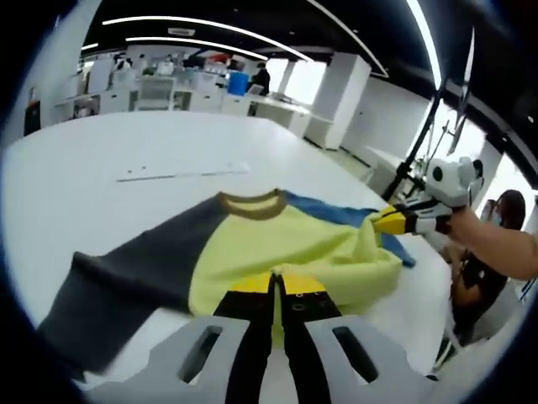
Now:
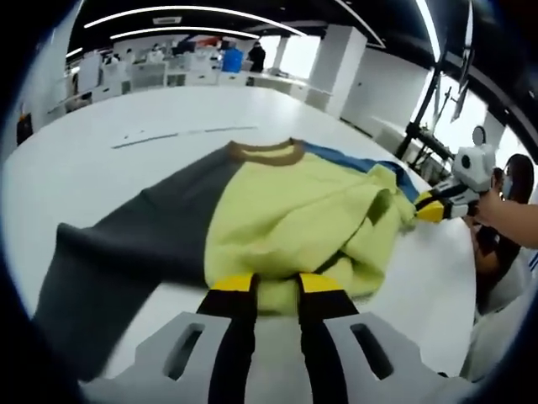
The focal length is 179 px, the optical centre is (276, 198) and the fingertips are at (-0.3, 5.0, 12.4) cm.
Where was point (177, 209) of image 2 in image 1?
[172, 253]
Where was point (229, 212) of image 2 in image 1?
[212, 261]
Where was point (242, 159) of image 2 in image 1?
[227, 211]
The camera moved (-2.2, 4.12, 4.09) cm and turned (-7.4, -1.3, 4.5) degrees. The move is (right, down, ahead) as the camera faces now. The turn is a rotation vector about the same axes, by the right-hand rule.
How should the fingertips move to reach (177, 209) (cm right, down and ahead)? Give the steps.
Same point in image 1: (172, 253)
Lens distortion: too large to triangulate
Depth by eye ≈ 14.6 cm
Right of the camera ≈ -9.0 cm
Down from the camera ≈ 1.0 cm
Offset = (right, down, depth) - fingertips = (-9.0, 1.0, 14.6) - (-0.3, 5.0, 12.4) = (-8.7, -4.0, 2.2) cm
Between the fingers? no
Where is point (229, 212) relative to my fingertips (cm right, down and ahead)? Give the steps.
Same point in image 1: (212, 261)
Lens distortion: too large to triangulate
Depth by eye ≈ 15.9 cm
Right of the camera = (x - centre x) × depth / focal length = (229 - 276) × 15.9 / 179 = -4.2 cm
Down from the camera = (y - centre y) × depth / focal length = (212 - 198) × 15.9 / 179 = 1.2 cm
Offset = (right, down, depth) - fingertips = (-4.2, 1.2, 15.9) - (-0.3, 5.0, 12.4) = (-3.9, -3.8, 3.5) cm
Between the fingers? no
